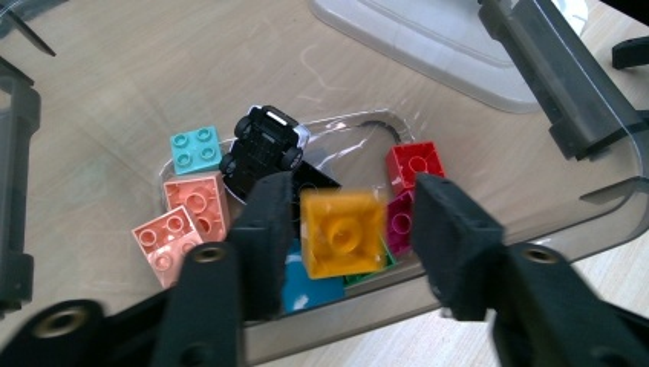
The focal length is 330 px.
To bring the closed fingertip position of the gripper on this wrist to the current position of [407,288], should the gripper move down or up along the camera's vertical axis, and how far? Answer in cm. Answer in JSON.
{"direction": "down", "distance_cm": 2.3}

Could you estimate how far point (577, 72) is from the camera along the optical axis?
0.448ft

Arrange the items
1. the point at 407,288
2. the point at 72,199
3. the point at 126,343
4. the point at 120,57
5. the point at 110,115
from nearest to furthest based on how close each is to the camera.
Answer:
the point at 126,343, the point at 407,288, the point at 72,199, the point at 110,115, the point at 120,57

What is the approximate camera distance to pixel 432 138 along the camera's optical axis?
0.265m

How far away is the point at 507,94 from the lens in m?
0.270

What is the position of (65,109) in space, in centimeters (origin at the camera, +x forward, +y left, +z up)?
(26.3, 20.7, 5.9)

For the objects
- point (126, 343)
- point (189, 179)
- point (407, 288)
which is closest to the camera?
point (126, 343)

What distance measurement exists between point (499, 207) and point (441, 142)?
6.5cm

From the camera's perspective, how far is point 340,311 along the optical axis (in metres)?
0.094

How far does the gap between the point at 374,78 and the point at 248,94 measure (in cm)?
10.7

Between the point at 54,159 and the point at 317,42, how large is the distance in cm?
23.1

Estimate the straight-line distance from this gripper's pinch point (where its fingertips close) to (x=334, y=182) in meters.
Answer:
0.112

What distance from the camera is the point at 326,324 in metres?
0.093

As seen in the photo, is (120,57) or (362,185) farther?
(120,57)

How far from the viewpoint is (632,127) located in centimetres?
12.1

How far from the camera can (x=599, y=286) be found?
22.7cm

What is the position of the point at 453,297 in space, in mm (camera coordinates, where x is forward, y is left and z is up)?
(77, -30, -27)

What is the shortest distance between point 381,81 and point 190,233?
0.640ft

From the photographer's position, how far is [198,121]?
26.3 centimetres

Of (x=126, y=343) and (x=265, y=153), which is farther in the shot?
(x=265, y=153)

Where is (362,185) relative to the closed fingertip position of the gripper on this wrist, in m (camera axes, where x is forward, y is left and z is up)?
(0.133, -0.018, 0.006)

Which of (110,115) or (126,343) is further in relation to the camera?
(110,115)

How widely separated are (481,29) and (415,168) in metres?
0.167

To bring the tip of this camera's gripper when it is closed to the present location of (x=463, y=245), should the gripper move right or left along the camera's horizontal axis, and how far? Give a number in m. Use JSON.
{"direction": "right", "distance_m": 0.021}

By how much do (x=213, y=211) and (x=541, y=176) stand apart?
9.64 inches

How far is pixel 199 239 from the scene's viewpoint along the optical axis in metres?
0.192

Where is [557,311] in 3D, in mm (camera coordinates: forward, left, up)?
(54, -38, -21)
